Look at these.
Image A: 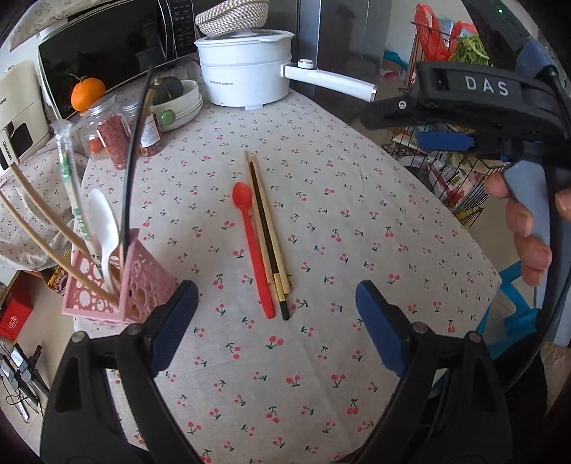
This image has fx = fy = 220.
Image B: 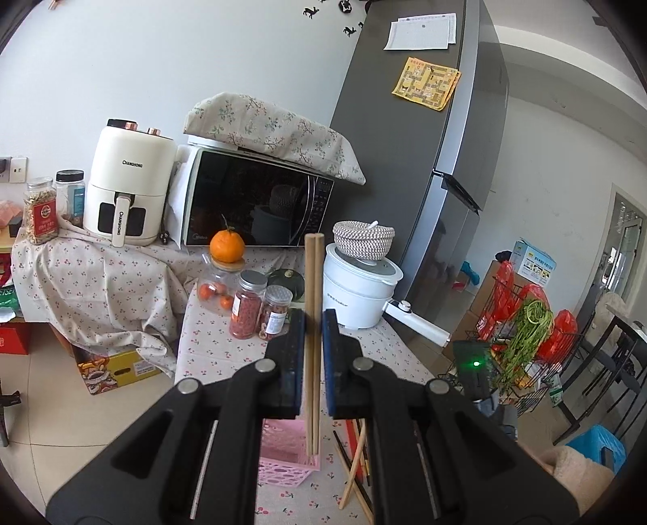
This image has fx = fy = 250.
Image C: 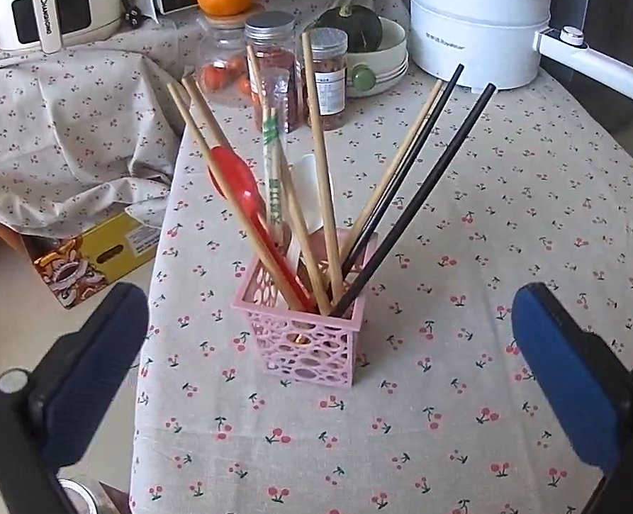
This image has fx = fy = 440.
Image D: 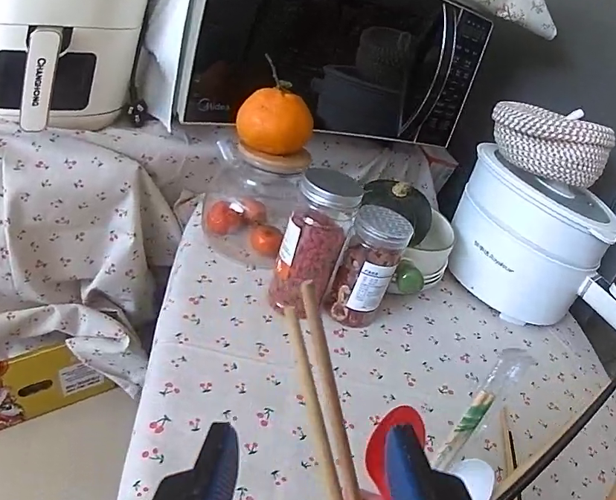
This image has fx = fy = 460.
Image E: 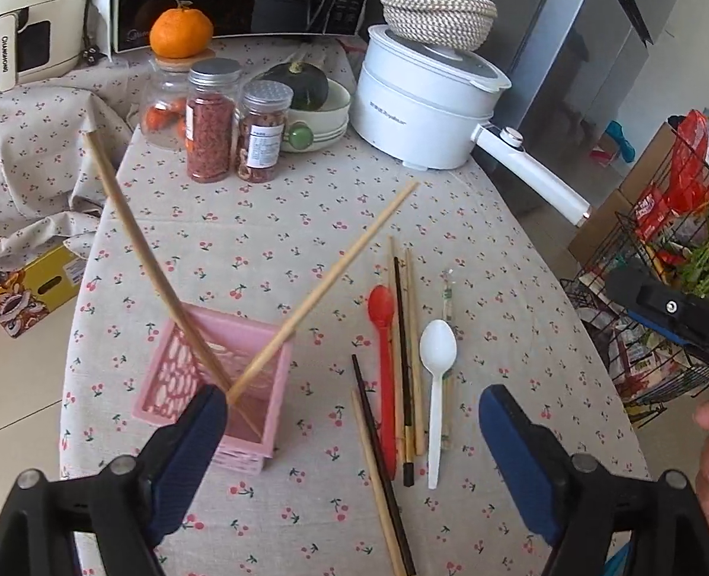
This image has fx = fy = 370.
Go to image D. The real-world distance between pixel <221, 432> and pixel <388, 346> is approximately 38cm.
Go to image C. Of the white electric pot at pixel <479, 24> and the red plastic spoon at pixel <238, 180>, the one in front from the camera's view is the red plastic spoon.
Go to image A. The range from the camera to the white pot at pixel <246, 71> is 38cm.
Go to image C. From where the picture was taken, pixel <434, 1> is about 51cm away.
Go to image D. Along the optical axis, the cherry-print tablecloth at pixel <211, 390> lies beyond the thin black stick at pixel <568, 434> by 17cm.
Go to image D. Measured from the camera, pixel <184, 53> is 50cm away.
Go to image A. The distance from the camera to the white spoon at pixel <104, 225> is 13cm.
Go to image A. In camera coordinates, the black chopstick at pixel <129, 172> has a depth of 12cm.
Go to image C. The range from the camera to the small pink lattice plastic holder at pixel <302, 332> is 27cm.
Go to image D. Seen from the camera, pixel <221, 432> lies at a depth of 11cm.
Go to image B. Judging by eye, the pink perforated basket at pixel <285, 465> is 20cm from the camera.
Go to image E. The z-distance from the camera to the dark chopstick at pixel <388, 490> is 25cm.
